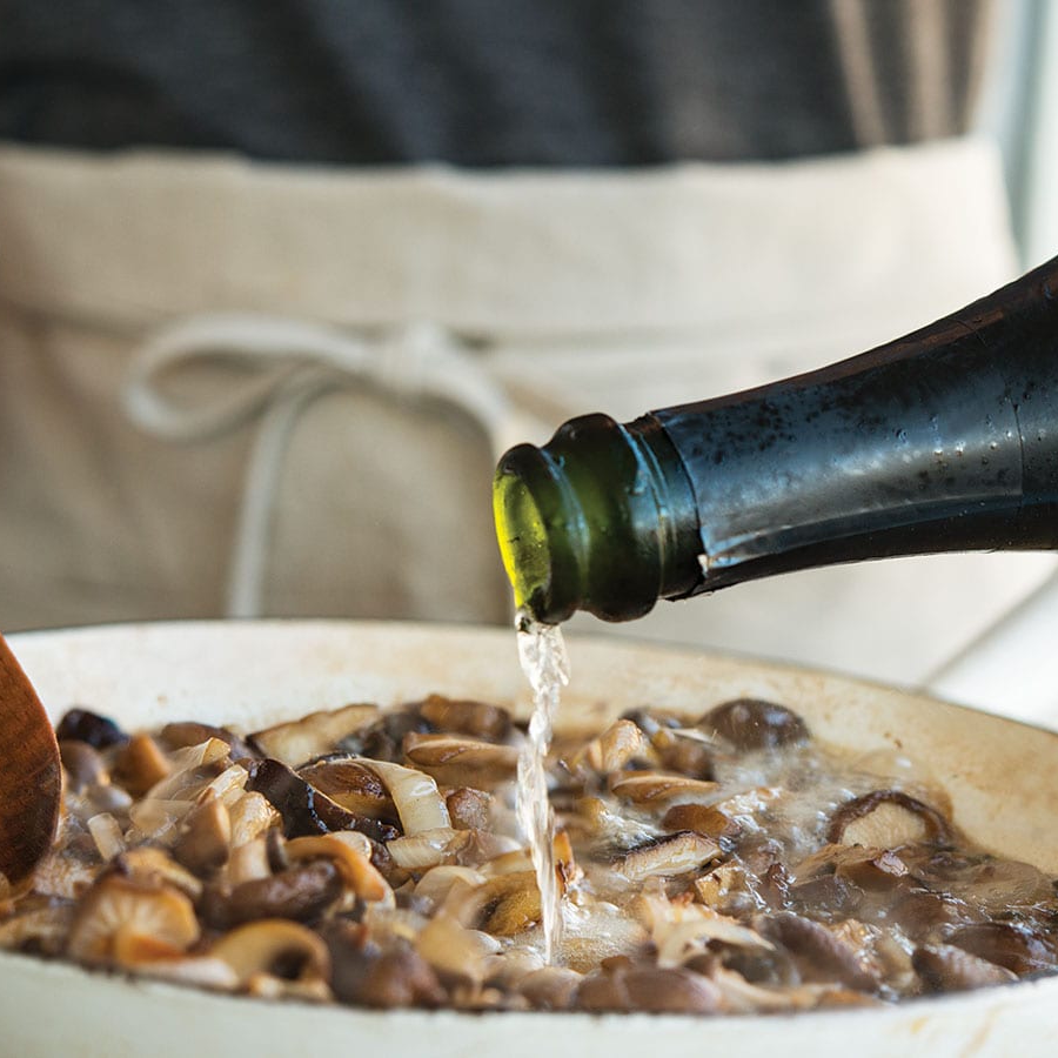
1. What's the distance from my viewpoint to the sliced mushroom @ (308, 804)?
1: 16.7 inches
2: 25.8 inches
1
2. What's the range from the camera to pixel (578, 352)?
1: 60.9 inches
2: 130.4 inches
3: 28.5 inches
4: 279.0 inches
3
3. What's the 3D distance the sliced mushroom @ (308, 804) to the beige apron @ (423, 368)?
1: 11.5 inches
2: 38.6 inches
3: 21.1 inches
1
